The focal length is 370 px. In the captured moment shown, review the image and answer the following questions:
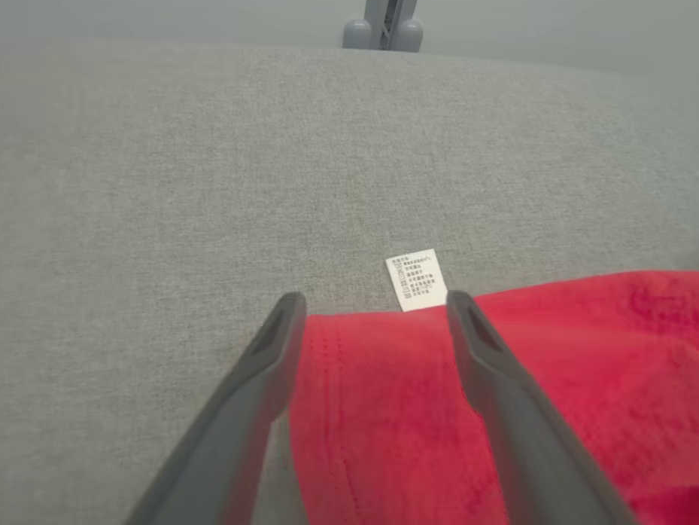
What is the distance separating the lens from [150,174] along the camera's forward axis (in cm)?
19.8

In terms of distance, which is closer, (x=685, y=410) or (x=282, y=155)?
(x=685, y=410)

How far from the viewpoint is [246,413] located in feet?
0.228

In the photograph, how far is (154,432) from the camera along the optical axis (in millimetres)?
139

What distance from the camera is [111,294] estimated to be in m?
0.164

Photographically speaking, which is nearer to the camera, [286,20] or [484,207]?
[484,207]

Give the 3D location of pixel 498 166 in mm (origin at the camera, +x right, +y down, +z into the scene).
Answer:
(93, -60, 225)

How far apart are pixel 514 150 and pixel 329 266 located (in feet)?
0.495

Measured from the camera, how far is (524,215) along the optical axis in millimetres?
206

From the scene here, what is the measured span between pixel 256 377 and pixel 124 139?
191 mm

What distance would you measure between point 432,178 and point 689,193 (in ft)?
0.628

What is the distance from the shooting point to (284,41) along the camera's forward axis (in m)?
0.535

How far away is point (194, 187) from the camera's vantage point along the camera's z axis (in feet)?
0.641

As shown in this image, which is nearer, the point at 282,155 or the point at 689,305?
the point at 689,305

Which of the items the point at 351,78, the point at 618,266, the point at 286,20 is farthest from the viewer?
the point at 286,20

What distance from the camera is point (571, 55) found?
1.943 feet

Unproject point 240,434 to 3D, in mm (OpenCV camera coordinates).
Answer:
(-19, 31, 66)

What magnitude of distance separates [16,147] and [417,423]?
0.243 meters

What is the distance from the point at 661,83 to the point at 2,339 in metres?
0.504

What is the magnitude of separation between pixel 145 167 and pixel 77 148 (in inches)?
1.53

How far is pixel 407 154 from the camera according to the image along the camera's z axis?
223 millimetres

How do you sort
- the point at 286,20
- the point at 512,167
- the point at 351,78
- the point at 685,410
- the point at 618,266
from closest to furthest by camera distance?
the point at 685,410 → the point at 618,266 → the point at 512,167 → the point at 351,78 → the point at 286,20

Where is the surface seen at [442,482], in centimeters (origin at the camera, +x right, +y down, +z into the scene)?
(3.4, 8.0, 12.7)
